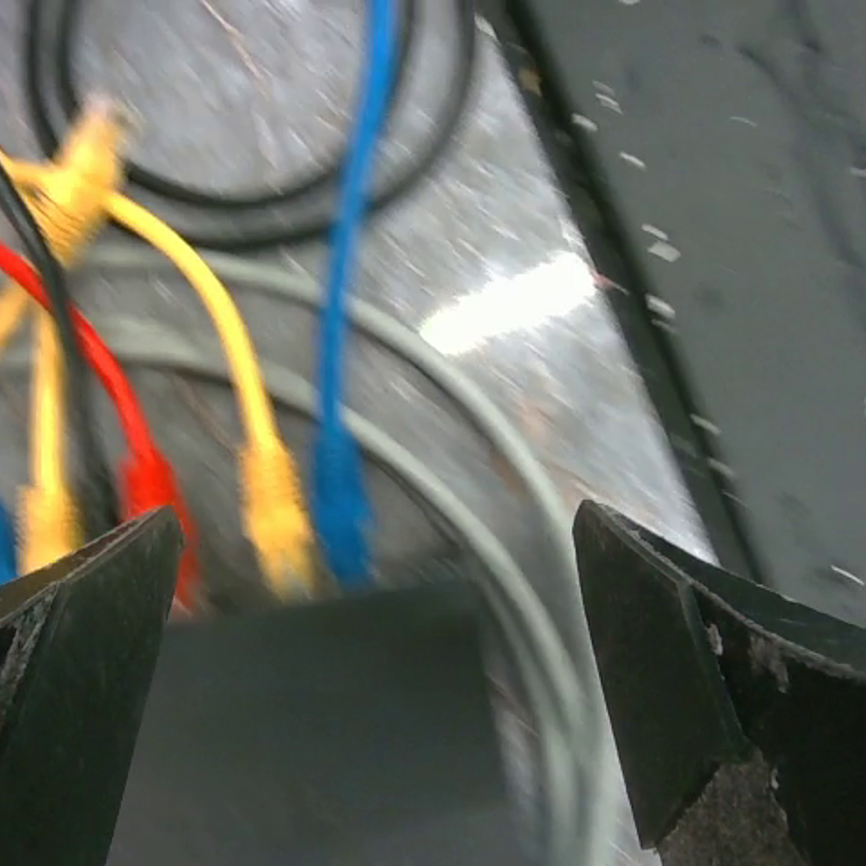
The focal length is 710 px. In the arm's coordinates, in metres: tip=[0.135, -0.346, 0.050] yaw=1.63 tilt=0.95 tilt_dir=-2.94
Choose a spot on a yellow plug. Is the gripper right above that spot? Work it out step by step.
Yellow plug: at (278, 531)
Going straight down, the gripper lands at: (407, 513)
Gap right in the picture ≈ -0.028 m
Gap up in the picture ≈ -0.003 m
Picture right, in the arm's axes = (cos(yaw), sin(yaw)) = (cos(1.63), sin(1.63)) = (-0.059, 0.998)
Picture up, in the arm's axes = (-sin(yaw), cos(yaw)) = (-0.998, -0.059)
Move = gap right × picture right + gap up × picture up = -0.028 × (-0.059, 0.998) + (-0.003) × (-0.998, -0.059) = (0.005, -0.028) m
Goal = tip + move = (0.135, -0.346) + (0.005, -0.028) = (0.140, -0.374) m
Distance to move = √(0.005² + (-0.028)²) = 0.028 m
Lined up (within 0.02 m)? 0.028 ≥ 0.02, so no
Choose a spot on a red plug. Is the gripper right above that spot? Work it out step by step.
Red plug: at (150, 486)
Going straight down, the gripper lands at: (407, 513)
Gap right in the picture ≈ -0.067 m
Gap up in the picture ≈ 0.007 m
Picture right, in the arm's axes = (cos(yaw), sin(yaw)) = (cos(1.63), sin(1.63)) = (-0.059, 0.998)
Picture up, in the arm's axes = (-sin(yaw), cos(yaw)) = (-0.998, -0.059)
Move = gap right × picture right + gap up × picture up = -0.067 × (-0.059, 0.998) + 0.007 × (-0.998, -0.059) = (-0.003, -0.067) m
Goal = tip + move = (0.135, -0.346) + (-0.003, -0.067) = (0.132, -0.413) m
Distance to move = √((-0.003)² + (-0.067)²) = 0.067 m
Lined up (within 0.02 m)? 0.067 ≥ 0.02, so no
